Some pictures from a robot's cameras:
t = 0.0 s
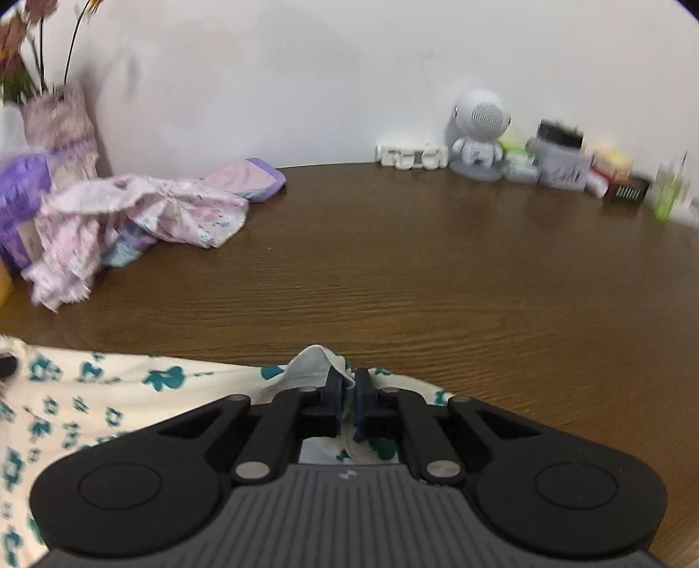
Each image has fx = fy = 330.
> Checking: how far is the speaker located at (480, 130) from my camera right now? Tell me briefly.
Roughly 400 mm.
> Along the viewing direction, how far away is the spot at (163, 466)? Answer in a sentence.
The camera is 51 mm from the spot at (163, 466).
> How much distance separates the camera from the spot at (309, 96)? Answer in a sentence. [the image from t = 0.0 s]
Its depth is about 426 mm.
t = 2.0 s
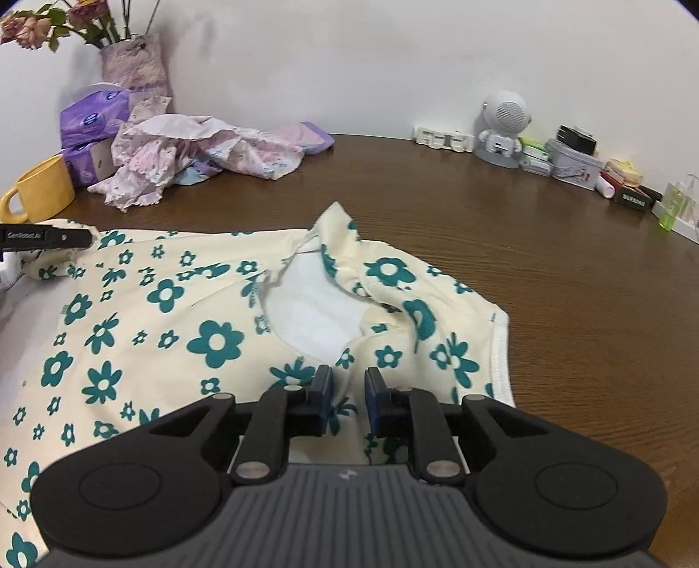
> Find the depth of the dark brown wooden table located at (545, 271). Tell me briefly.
266 mm or so.
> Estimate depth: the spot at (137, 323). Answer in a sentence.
Its depth is about 192 mm.
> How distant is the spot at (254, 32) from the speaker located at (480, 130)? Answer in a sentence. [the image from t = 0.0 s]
That's roughly 365 mm.
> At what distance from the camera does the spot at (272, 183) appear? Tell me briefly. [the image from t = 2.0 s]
366 mm.
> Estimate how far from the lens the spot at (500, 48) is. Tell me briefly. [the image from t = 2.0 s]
405 mm from the camera.
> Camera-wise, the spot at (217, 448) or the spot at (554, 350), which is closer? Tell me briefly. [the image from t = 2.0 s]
Looks like the spot at (217, 448).
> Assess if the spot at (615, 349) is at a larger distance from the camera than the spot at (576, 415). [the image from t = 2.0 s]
Yes.
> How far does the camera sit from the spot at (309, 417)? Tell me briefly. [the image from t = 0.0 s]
Somewhere near 88 mm.
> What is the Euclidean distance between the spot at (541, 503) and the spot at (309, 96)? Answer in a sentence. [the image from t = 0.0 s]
They're about 519 mm apart.
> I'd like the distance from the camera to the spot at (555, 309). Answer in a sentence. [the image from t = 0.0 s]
It's 220 mm away.
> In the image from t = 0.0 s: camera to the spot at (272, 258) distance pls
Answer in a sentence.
It's about 281 mm away.
